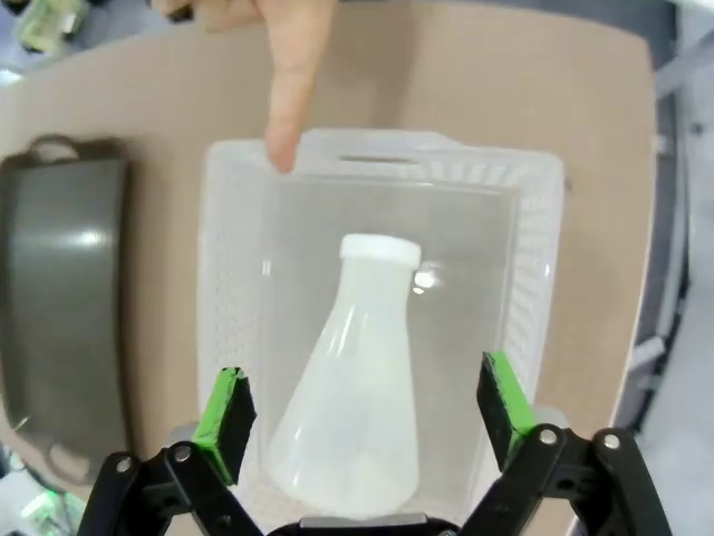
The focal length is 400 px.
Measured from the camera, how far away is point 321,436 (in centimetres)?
23.3

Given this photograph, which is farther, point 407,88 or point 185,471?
point 407,88

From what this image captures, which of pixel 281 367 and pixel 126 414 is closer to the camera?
pixel 281 367

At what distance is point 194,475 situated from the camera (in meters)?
0.088

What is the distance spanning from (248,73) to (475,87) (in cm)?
18.8

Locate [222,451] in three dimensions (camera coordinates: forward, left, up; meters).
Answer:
(0.104, 0.039, -0.049)

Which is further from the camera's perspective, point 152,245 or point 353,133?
point 152,245

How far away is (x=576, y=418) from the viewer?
0.276 metres

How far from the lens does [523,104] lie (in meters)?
0.263

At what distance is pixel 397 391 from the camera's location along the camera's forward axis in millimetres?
244

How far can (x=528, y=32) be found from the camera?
256 millimetres

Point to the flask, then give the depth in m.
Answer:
(355, 374), 0.237 m

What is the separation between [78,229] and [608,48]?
527mm

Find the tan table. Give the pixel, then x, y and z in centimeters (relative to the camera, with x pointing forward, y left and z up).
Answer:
[536, 84], at (25.8, -13.2, 14.4)

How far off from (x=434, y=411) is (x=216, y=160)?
0.239m

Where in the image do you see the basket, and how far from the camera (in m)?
(379, 144), 0.218 m

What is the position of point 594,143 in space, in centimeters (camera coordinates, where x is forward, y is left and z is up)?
(25.5, -17.5, 10.0)

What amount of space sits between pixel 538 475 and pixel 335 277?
23.4cm

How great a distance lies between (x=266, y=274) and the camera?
31.4 cm

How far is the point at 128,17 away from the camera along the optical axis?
126.2 cm
